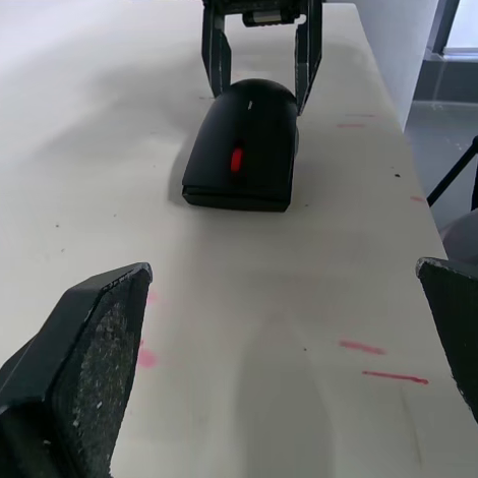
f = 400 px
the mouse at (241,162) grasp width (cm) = 5.8
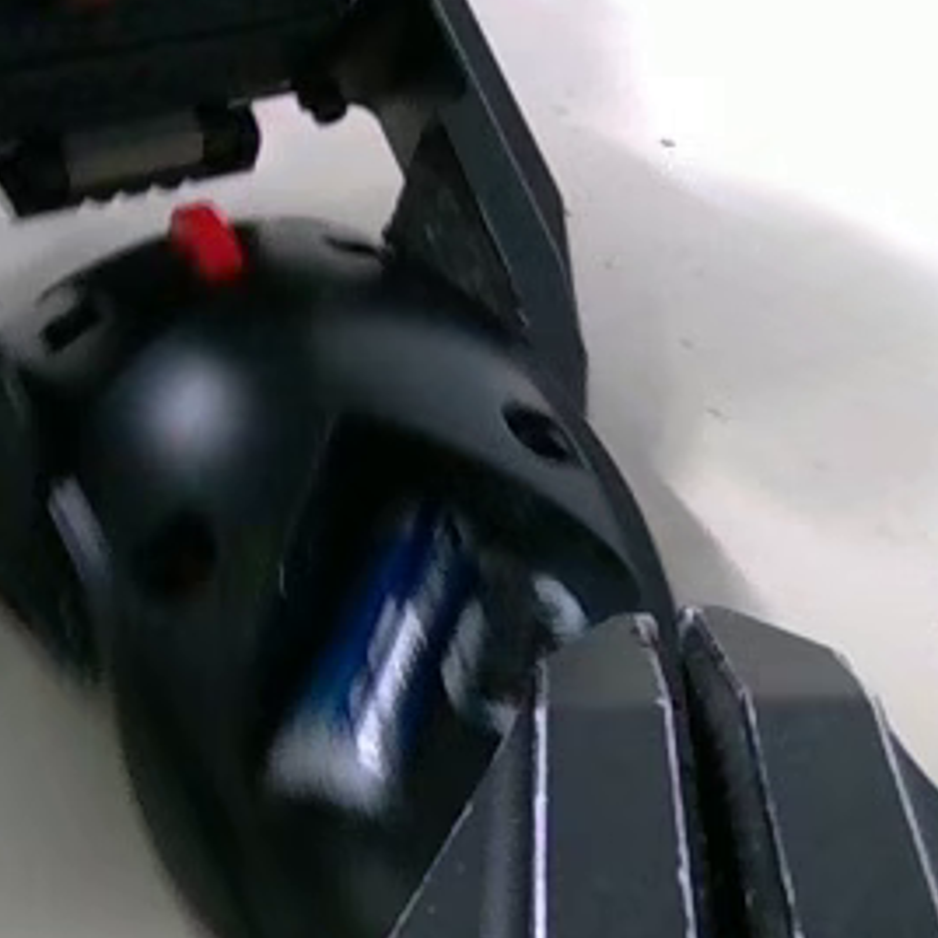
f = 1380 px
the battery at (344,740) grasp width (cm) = 1.2
